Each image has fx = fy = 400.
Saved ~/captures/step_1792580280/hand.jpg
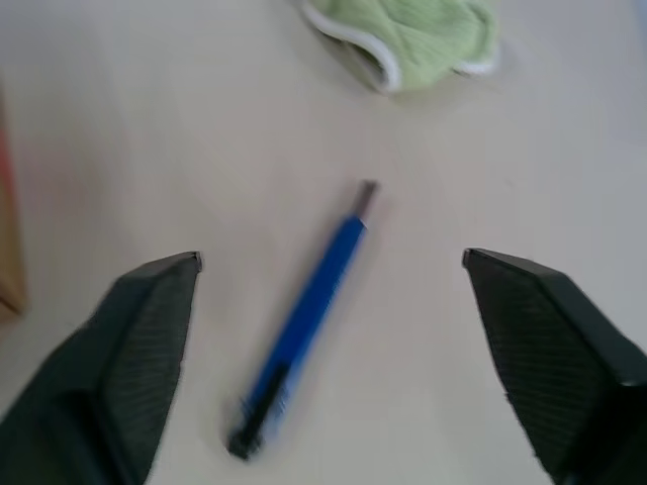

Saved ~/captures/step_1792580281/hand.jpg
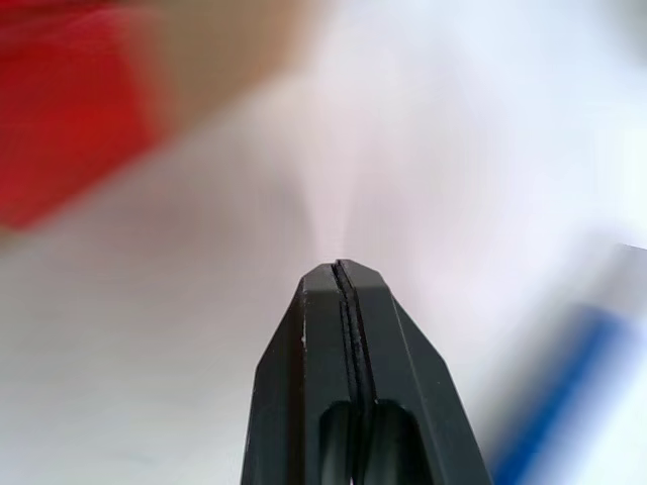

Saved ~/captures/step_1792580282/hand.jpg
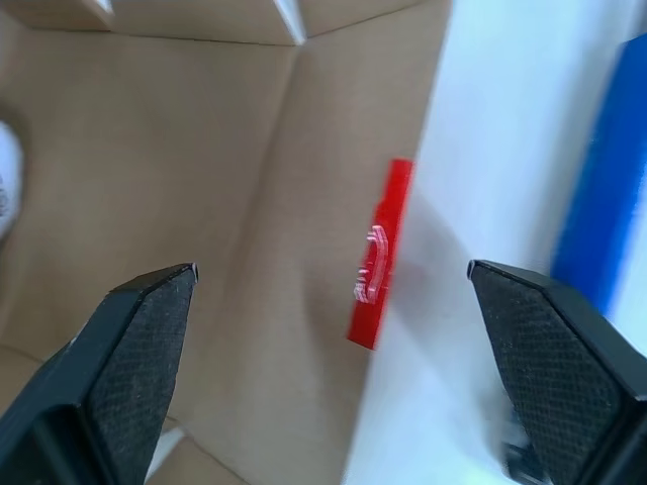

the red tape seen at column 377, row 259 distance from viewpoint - 12.3 cm
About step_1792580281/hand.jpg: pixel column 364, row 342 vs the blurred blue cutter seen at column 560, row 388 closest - pixel column 364, row 342
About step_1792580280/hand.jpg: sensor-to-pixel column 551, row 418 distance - 6.8 cm
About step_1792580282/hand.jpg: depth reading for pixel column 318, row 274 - 12.9 cm
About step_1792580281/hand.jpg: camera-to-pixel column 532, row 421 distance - 12.1 cm
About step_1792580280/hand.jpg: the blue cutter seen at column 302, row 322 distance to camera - 17.3 cm
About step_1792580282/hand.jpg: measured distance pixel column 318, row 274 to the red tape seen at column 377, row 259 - 2.0 cm
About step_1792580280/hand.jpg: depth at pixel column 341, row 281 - 18.7 cm
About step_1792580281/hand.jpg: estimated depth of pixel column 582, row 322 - 13.3 cm
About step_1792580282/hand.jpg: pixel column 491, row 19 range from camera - 13.1 cm
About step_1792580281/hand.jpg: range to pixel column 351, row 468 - 6.1 cm
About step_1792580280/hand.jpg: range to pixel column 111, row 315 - 6.6 cm
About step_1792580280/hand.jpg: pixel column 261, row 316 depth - 17.6 cm
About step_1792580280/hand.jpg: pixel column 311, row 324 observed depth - 17.2 cm
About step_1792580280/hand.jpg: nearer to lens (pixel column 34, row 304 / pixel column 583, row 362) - pixel column 583, row 362
